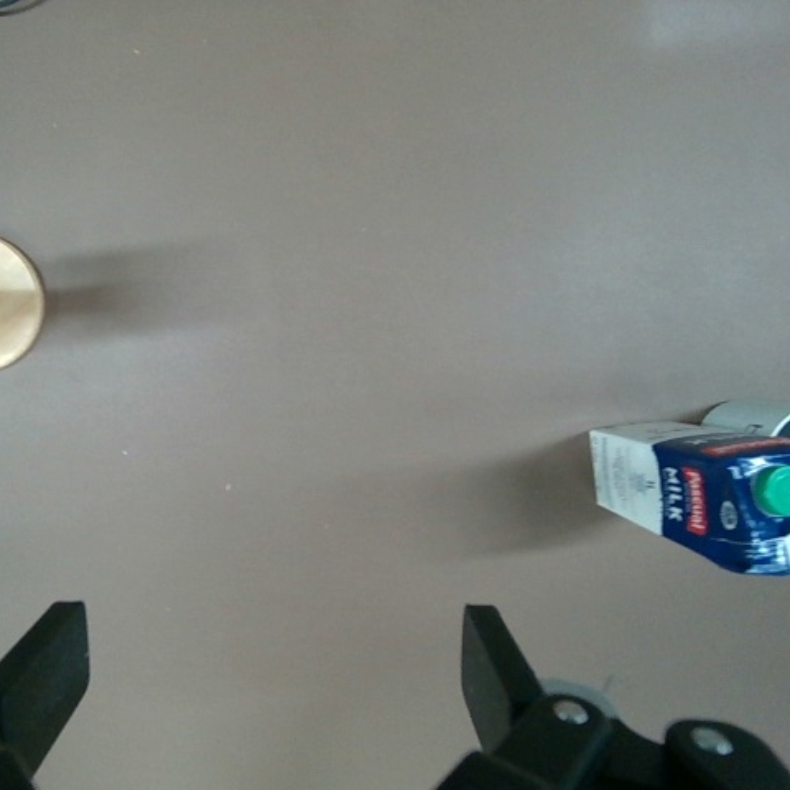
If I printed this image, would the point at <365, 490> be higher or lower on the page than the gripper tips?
higher
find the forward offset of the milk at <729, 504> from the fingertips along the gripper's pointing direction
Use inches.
9.2 in
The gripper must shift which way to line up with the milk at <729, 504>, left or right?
right
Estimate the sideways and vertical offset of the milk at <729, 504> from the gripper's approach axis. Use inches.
10.7 in right, 0.9 in down
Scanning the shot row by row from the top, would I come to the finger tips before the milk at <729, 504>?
no
